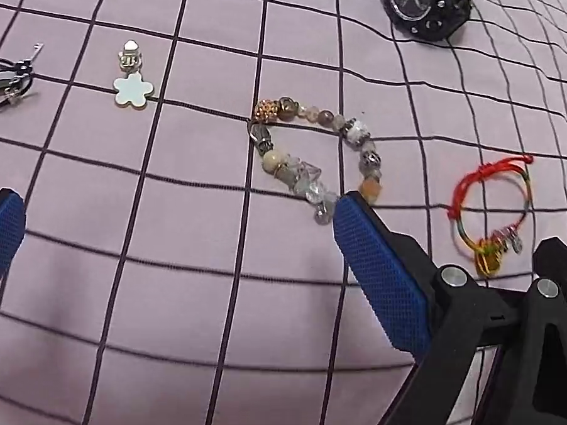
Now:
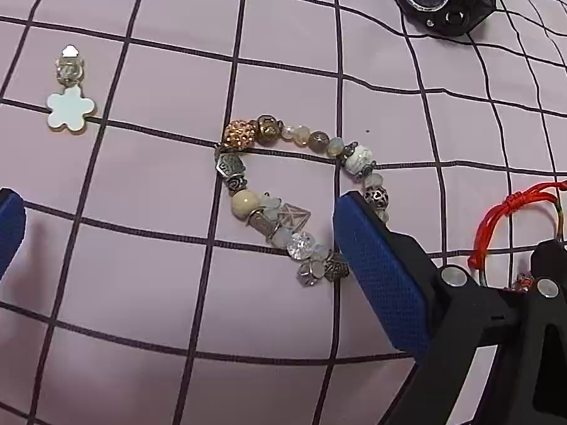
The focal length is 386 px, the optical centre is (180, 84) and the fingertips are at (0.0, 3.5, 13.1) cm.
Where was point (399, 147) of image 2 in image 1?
[388, 124]
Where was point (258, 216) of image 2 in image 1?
[283, 169]
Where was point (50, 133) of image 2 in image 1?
[117, 109]
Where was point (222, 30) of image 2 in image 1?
[249, 32]
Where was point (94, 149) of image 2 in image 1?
[154, 121]
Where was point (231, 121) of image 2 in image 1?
[259, 100]
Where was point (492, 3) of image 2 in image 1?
[466, 14]
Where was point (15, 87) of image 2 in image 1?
[83, 72]
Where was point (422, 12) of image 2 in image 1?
[408, 21]
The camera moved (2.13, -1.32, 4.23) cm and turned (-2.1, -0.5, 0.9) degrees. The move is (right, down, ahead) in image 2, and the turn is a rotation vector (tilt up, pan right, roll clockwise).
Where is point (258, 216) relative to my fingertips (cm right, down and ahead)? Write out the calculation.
Match in image 1: (283, 169)
Lens distortion: small
With the camera's turn undone = (283, 169) rotated by (2.1, 0.5, -0.9) degrees = (287, 153)
Shift in y = 153 - 216 = -63 px
Pixels from centre = 153 - 84 = 69 px
Depth = (focal length * move down - pixels from centre * move ahead) / shift = (386 * (-1.32) - 69 * 4.23) / (-63) = (-509.52 - 291.87) / (-63) = -801.39 / (-63) = 12.7 cm
Right of the camera ~ 2.7 cm
Down from the camera ~ 4.6 cm
From the fingertips = (right, down, depth) - fingertips = (2.7, 4.6, 12.7) - (0.0, 3.5, 13.1) = (2.7, 1.1, -0.4) cm
Would closing now pinch that exact spot? maybe
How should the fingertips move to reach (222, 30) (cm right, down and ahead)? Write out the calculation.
Match in image 1: (249, 32)
Lens distortion: small
With the camera's turn undone = (249, 32) rotated by (2.1, 0.5, -0.9) degrees = (252, 16)
Shift in x = 252 - 222 = 30 px
Pixels from centre = 252 - 180 = 72 px
Depth = (focal length * move right - pixels from centre * move ahead) / shift = (386 * 2.13 - 72 * 4.23) / 30 = (822.18 - 304.56) / 30 = 517.62 / 30 = 17.3 cm
Right of the camera = (x - centre x) * depth / focal length = (222 - 180) * 17.3 / 386 = 1.9 cm
Down from the camera = (y - centre y) * depth / focal length = (30 - 84) * 17.3 / 386 = -2.4 cm
From the fingertips = (right, down, depth) - fingertips = (1.9, -2.4, 17.3) - (0.0, 3.5, 13.1) = (1.9, -5.9, 4.2) cm
Would closing now pinch that exact spot? no
